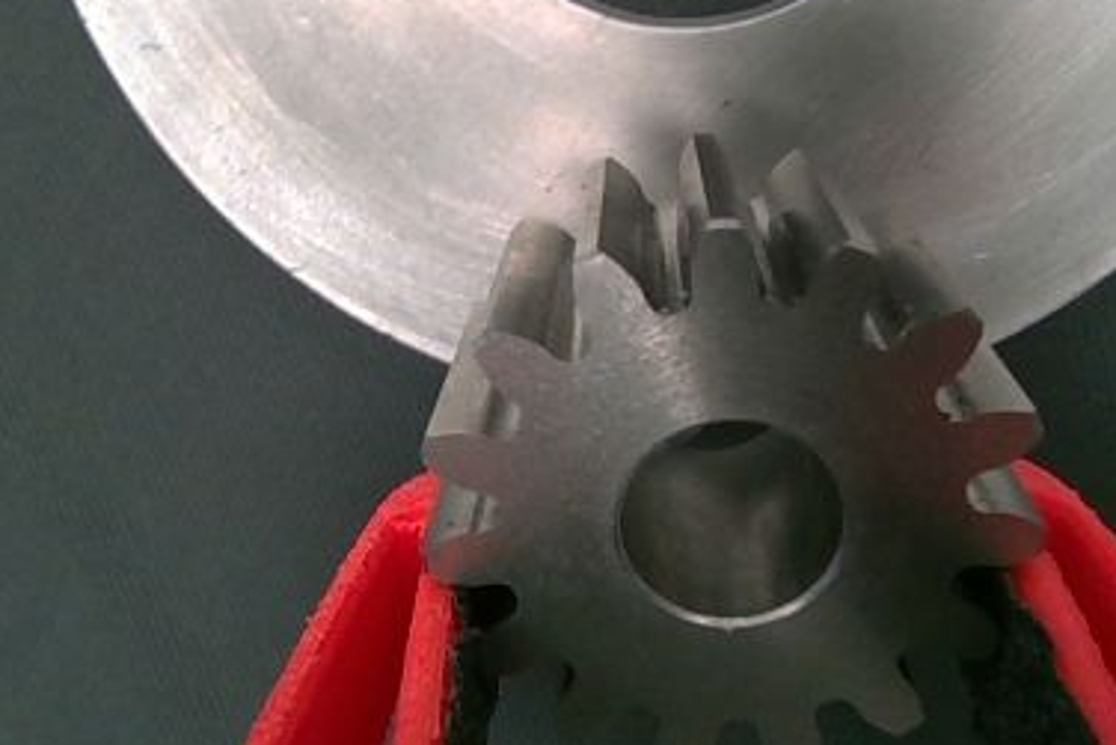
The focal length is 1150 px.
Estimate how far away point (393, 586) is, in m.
0.08
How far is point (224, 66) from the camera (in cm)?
12.6
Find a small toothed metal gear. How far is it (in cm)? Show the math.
Position in the image: (779, 378)
Endpoints: (491, 299), (953, 612)
Size in pixels = sqrt((953 - 491)**2 + (612 - 299)**2) = 558 px
Actual size ~ 3.7 cm
Distance from the camera = focal length * actual size / size in pixels = 1150 * 3.7 / 558 = 7.6 cm
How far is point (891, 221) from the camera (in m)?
0.13
